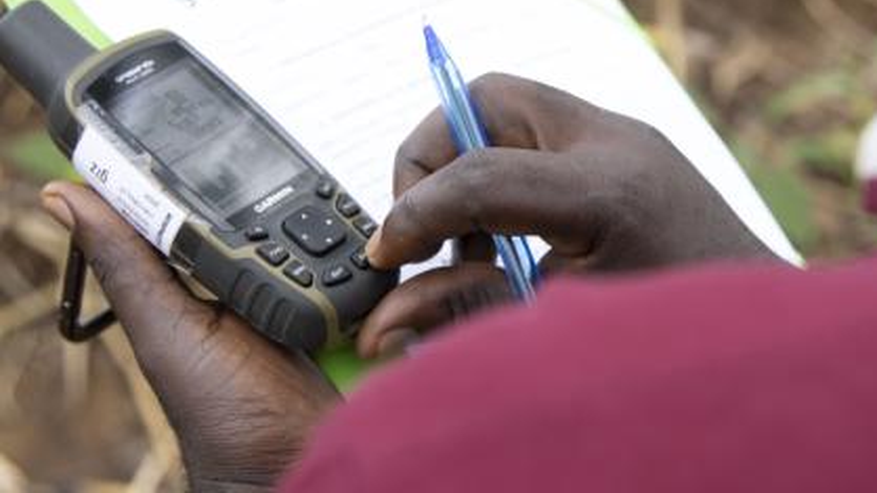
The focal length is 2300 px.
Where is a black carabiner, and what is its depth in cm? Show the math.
Pixel: (76, 303)
Edge pixels: (70, 244), (84, 340)
Size in pixels = √((84 - 70)² + (340 - 244)²) = 97 px
Physical size ≈ 3.3 cm
Depth = focal length · physical size / size in pixels = 2300 · 3.3 / 97 = 78.2 cm
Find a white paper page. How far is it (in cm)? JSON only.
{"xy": [374, 7], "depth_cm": 81.4}
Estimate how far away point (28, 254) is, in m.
1.080
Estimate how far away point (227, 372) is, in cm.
72.6
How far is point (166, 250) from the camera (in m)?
0.723
